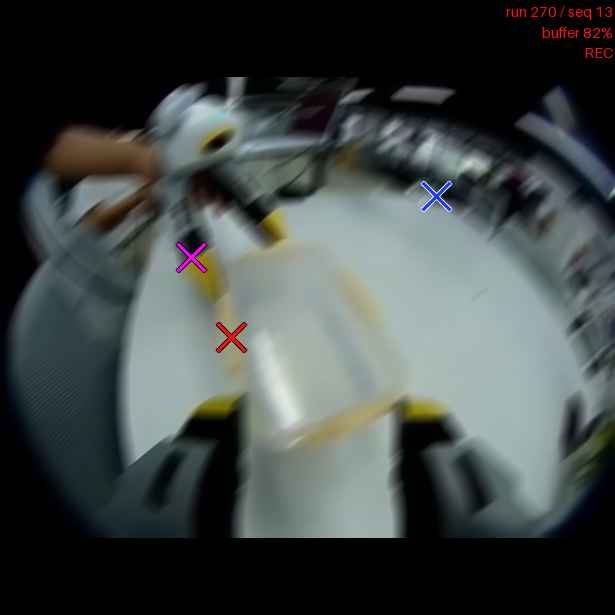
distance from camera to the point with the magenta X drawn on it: 0.14 m.
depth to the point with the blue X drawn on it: 3.14 m.
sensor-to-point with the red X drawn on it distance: 0.14 m.
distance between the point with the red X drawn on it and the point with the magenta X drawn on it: 0.08 m.
